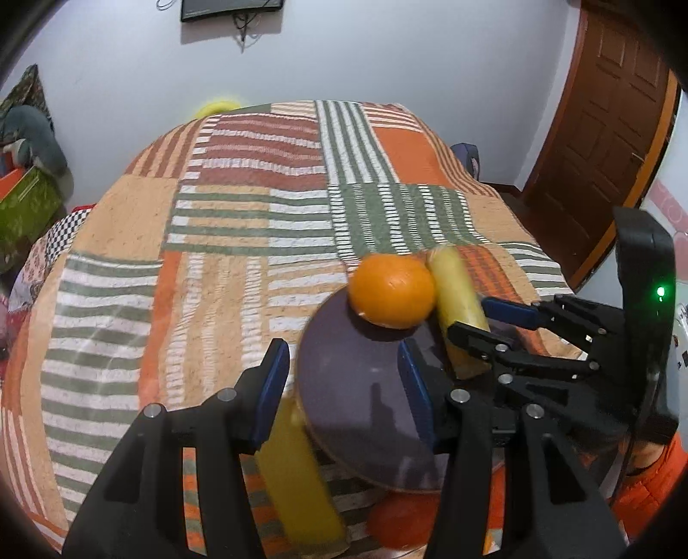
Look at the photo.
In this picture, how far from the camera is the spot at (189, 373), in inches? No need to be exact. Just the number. 7
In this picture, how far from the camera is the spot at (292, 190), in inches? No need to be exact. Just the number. 13
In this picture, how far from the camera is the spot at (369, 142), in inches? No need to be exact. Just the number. 16
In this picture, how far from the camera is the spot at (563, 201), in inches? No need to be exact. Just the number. 54
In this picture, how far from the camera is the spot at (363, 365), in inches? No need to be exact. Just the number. 8
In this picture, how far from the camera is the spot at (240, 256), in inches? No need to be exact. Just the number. 11
